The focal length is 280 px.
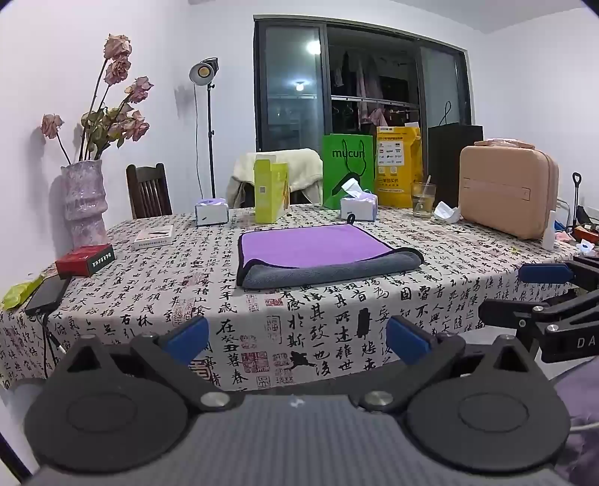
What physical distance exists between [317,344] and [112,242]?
66.0 centimetres

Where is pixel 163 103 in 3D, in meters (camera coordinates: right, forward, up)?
(-0.850, 1.445, 0.920)

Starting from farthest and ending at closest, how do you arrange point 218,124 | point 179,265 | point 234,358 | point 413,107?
1. point 413,107
2. point 218,124
3. point 179,265
4. point 234,358

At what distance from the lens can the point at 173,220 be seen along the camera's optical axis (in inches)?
36.37

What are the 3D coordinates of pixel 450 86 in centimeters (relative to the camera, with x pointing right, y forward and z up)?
(168.2, 235.5, 179.3)

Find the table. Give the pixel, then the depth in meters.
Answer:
(150, 298), 0.360 meters

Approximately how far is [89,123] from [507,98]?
3.892 metres

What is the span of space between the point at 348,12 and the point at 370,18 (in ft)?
0.751

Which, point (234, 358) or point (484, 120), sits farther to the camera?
point (484, 120)

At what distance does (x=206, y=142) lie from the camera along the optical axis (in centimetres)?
193.2

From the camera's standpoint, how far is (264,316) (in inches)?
13.18

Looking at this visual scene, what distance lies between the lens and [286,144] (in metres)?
2.372

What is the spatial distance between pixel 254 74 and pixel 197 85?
61.9cm

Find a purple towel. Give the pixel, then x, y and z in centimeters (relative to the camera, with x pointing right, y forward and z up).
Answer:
(314, 245), at (3.3, 55.9, 0.7)

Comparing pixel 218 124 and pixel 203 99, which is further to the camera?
pixel 218 124

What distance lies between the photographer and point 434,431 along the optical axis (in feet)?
0.146

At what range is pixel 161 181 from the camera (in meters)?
1.375

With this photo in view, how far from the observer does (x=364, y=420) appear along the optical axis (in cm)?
5.2

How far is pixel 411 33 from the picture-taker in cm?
205.0
